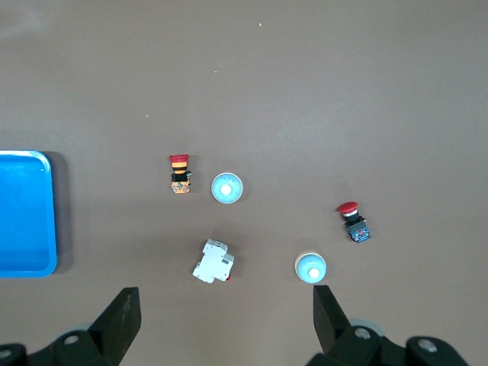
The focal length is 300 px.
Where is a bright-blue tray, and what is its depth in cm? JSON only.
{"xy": [27, 234], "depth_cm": 63.1}
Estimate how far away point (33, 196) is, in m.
0.623
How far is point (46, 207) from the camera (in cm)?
62.5
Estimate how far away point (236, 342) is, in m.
0.645
